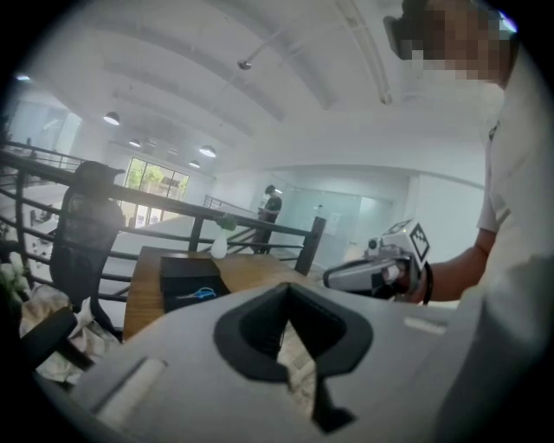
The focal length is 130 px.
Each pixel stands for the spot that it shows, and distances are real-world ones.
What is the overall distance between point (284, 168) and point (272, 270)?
2559 millimetres

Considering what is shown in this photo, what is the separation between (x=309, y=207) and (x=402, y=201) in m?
2.958

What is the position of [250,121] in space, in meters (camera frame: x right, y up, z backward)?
(-1.059, 3.184, -3.559)

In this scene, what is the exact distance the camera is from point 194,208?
0.775 metres

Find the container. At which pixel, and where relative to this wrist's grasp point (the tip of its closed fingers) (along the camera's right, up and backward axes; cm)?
(183,270), offset (-42.9, -15.9, -34.5)

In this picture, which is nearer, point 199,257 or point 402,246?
point 402,246

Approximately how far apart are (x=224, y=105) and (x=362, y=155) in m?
3.963

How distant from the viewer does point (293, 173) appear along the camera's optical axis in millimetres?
4832

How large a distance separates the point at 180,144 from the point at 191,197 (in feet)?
8.607

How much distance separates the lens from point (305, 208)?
187.71 inches

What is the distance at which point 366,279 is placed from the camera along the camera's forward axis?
0.144m

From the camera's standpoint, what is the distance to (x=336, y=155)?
78.91 inches

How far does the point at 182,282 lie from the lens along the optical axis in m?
0.411

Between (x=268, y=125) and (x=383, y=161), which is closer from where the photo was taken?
(x=383, y=161)

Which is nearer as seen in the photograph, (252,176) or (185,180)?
(252,176)

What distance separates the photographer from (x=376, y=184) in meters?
3.281

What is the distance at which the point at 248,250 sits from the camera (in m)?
3.011

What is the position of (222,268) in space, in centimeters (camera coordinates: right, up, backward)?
(-35.6, -28.6, -70.3)
